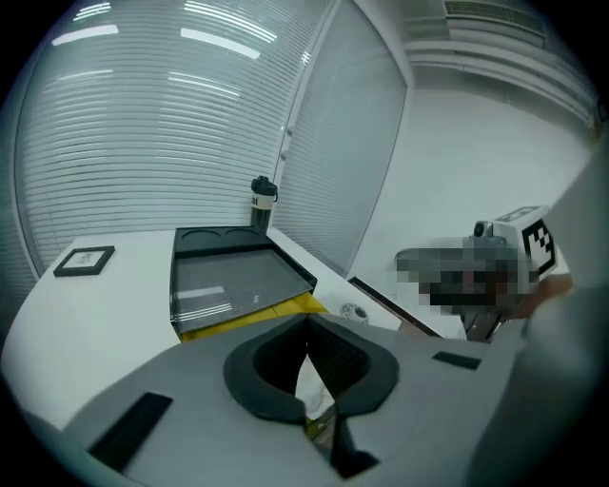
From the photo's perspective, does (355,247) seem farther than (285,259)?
Yes

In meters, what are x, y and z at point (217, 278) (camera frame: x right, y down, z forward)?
(-0.131, 0.052, 0.192)

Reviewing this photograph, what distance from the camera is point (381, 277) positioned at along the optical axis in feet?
4.255

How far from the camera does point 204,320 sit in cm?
12.6

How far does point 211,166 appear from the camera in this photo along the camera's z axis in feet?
1.272

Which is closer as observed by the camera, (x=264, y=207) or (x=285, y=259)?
(x=285, y=259)

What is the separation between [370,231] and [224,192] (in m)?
1.271

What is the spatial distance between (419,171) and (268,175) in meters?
1.255

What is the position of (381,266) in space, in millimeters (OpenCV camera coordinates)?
(734, 230, 1290)

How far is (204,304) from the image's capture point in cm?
14.5

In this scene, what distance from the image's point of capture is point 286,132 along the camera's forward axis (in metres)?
0.479

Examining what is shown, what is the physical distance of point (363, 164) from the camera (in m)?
0.876

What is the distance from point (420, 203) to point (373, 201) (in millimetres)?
409

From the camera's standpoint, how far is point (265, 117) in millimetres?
412

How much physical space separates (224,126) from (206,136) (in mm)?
67

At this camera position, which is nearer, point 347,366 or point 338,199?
point 347,366

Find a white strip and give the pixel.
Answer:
(311, 382)

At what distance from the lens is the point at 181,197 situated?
0.365m
